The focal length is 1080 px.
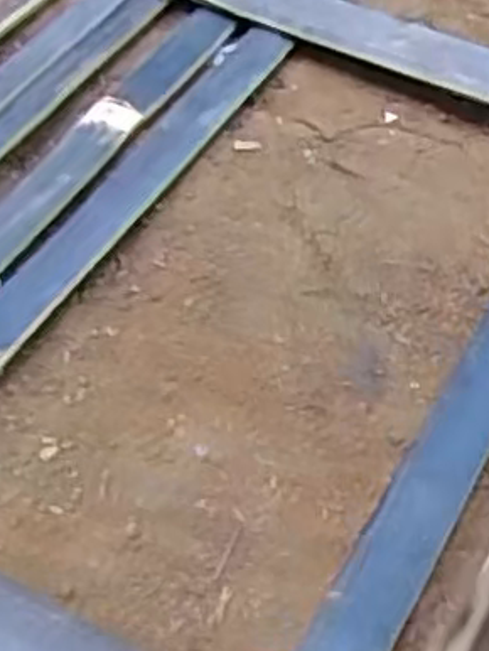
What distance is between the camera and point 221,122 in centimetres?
61.2

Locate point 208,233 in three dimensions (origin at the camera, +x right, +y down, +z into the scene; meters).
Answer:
(-0.019, -0.049, 0.574)

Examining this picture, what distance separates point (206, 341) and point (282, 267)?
58 mm

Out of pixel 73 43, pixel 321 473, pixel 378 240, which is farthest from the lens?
pixel 73 43

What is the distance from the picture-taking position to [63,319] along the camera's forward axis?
545 mm

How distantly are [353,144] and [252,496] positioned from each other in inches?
9.07

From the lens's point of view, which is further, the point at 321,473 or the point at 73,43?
the point at 73,43

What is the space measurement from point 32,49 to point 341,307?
0.262m

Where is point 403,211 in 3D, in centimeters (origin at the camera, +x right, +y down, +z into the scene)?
(8.6, -6.1, 57.4)

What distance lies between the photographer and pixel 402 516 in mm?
443

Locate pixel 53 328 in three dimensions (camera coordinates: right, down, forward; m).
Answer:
(-0.093, 0.001, 0.542)

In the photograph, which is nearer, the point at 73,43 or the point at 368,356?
the point at 368,356

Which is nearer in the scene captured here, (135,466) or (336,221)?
(135,466)

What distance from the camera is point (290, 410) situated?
0.504 m

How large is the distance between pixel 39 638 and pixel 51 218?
23.2 cm

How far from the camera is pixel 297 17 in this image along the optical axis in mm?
647

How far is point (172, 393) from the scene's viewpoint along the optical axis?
0.514m

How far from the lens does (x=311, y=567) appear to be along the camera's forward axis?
0.454 meters

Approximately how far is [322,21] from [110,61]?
0.426ft

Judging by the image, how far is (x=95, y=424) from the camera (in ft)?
1.663

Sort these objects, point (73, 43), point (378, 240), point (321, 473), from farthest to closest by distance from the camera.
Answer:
point (73, 43)
point (378, 240)
point (321, 473)

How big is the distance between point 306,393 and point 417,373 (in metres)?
0.055

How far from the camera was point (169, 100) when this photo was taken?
625mm
